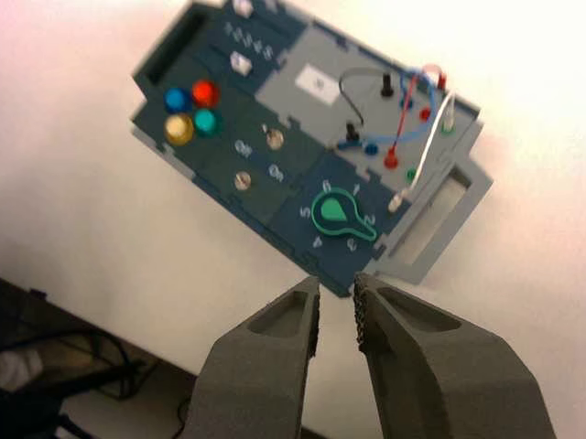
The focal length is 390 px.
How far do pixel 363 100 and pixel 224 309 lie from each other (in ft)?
0.94

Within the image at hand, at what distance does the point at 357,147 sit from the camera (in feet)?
1.23

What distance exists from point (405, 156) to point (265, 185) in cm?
13.8

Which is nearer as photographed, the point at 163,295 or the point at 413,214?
the point at 413,214

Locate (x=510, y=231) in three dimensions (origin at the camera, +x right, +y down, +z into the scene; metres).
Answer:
(0.232, 0.013, 0.400)

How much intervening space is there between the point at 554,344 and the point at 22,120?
0.76m

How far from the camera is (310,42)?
16.03 inches

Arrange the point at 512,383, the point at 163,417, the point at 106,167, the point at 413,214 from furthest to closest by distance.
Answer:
1. the point at 163,417
2. the point at 106,167
3. the point at 413,214
4. the point at 512,383

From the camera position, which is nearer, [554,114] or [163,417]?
[554,114]

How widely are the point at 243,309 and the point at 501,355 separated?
408 millimetres

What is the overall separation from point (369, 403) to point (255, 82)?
0.33 meters

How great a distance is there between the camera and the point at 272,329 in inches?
3.59

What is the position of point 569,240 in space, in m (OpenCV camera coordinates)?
(0.286, 0.021, 0.383)

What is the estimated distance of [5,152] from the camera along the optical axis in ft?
1.98

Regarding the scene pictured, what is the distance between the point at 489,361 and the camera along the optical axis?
0.240ft

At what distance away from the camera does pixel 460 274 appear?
0.41 metres

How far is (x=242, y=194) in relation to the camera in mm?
395

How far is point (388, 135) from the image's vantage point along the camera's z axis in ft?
1.21

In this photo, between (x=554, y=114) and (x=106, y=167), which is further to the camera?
(x=106, y=167)

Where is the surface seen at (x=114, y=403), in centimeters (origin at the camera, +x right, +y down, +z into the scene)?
(-29.4, 30.6, 66.1)

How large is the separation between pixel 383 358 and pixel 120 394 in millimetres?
720

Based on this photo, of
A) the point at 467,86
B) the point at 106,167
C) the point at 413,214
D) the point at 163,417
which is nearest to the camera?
the point at 413,214

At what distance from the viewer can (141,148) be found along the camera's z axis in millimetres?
542
